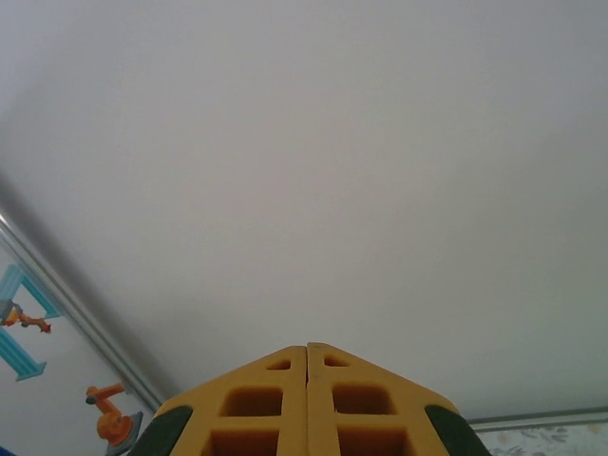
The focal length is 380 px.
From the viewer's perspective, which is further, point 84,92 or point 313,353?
point 84,92

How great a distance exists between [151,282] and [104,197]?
212 mm

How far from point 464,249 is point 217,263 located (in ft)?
1.51

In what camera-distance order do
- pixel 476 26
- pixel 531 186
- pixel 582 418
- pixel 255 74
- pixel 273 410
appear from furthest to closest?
pixel 582 418, pixel 255 74, pixel 531 186, pixel 476 26, pixel 273 410

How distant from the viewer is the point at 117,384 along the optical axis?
91.2 centimetres

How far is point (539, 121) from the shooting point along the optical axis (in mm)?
475

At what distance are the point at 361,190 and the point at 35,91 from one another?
63.3 centimetres

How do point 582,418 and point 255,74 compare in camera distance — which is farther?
point 582,418

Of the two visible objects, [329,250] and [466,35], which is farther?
[329,250]

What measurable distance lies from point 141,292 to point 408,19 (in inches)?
30.29

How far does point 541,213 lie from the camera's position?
0.52 m

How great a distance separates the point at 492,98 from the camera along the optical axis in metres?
0.48

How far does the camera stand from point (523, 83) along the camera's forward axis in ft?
1.52

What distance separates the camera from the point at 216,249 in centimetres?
73.6

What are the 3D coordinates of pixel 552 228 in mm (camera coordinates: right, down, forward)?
(350, 2, 525)

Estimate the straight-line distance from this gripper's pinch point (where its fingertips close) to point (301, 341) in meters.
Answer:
0.71

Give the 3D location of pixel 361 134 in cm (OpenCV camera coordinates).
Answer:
(8.3, -13.7, 55.1)

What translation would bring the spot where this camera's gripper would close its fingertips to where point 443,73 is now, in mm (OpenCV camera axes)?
(179, -234, 391)

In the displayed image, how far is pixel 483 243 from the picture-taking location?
56.6cm

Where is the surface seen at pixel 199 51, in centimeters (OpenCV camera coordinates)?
(-16.0, -26.8, 56.7)

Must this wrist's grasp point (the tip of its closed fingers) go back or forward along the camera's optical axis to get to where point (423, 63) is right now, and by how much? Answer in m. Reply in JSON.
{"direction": "forward", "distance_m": 0.392}

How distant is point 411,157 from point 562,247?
0.25m

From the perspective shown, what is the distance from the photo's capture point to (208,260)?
755mm

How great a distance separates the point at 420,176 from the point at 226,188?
1.079 ft

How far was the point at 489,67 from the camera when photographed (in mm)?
466

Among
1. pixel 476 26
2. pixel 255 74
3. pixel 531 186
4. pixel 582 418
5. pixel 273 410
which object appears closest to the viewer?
pixel 273 410

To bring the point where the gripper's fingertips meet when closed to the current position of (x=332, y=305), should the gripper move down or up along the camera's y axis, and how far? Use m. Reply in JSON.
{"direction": "down", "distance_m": 0.113}
